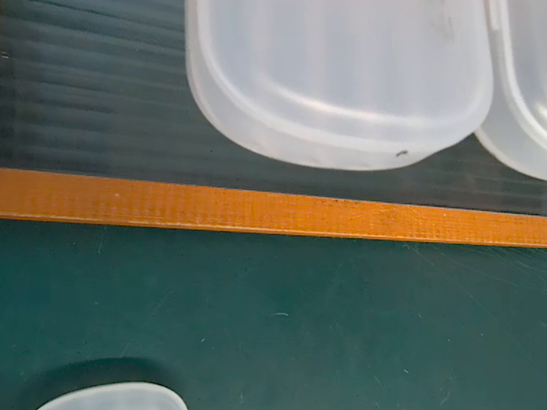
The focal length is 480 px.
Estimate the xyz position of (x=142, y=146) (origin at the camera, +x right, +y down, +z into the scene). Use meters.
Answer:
(-0.065, -0.027, 0.245)

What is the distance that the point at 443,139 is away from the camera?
10.7 centimetres

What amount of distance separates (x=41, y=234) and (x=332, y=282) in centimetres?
15.3

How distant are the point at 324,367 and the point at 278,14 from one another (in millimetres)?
208

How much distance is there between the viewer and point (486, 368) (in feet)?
0.997

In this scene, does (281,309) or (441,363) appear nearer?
(281,309)

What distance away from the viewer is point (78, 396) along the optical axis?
0.213 m

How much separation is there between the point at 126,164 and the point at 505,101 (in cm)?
17.7

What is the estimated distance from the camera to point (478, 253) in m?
0.321

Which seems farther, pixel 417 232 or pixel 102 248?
pixel 417 232

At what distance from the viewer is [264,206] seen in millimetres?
249

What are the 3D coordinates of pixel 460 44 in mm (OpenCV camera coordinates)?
(44, -35, 111)

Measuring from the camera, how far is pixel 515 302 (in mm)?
323

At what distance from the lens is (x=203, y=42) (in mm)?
95

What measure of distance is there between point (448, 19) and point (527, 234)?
241 mm

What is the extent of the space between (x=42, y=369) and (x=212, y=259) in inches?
3.52

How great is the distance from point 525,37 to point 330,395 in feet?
0.659

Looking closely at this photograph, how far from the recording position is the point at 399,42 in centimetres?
10.6

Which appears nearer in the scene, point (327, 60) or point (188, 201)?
point (327, 60)

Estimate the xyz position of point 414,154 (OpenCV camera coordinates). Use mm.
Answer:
(32, -10, 108)

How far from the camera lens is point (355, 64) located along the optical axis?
0.101m

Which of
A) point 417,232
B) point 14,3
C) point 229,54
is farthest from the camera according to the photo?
point 417,232

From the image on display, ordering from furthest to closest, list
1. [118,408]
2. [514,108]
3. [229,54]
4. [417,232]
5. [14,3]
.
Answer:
[417,232] > [14,3] > [118,408] > [514,108] > [229,54]
